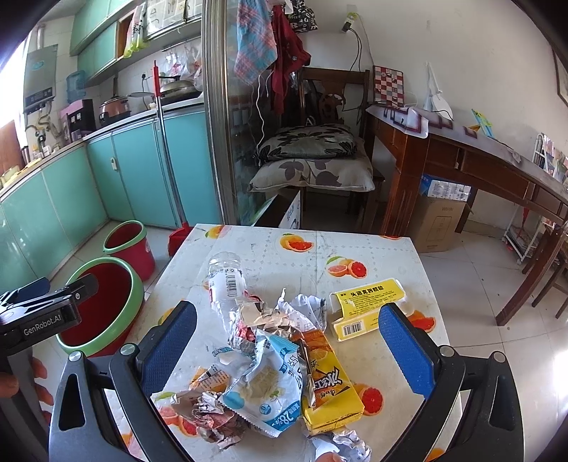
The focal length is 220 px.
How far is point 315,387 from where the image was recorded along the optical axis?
0.185 meters

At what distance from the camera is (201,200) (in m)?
1.064

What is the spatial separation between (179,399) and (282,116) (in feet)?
4.187

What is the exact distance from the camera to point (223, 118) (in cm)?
57.1

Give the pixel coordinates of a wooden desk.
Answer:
(462,167)

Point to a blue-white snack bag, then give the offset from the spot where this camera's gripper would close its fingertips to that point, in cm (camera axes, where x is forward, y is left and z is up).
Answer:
(266, 391), offset (5.4, 1.9, -11.6)

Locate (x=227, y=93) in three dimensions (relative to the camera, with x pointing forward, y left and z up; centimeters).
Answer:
(54.1, 17.4, 44.3)

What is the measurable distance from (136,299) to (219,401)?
25.1 cm

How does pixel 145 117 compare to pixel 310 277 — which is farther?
pixel 145 117

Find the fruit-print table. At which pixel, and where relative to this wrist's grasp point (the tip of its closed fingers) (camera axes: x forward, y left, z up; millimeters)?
(305, 263), offset (295, -40, -9)

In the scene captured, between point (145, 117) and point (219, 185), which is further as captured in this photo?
point (145, 117)

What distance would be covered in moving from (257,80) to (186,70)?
0.654m

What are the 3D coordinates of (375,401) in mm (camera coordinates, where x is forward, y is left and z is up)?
(213, -120, -212)

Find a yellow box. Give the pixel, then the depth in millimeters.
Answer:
(366, 306), 281 millimeters

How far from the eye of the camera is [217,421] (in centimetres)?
16.2

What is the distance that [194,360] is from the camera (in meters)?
0.264

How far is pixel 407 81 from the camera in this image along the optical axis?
865 millimetres

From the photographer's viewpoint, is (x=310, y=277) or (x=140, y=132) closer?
(x=310, y=277)

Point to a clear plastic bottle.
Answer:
(227, 281)

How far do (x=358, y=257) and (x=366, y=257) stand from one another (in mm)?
16

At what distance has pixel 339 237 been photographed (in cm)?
48.6

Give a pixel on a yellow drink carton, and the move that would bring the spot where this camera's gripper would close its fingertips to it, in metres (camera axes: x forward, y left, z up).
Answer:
[327, 384], offset (0.059, -0.043, -0.112)

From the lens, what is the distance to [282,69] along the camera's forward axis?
749 millimetres
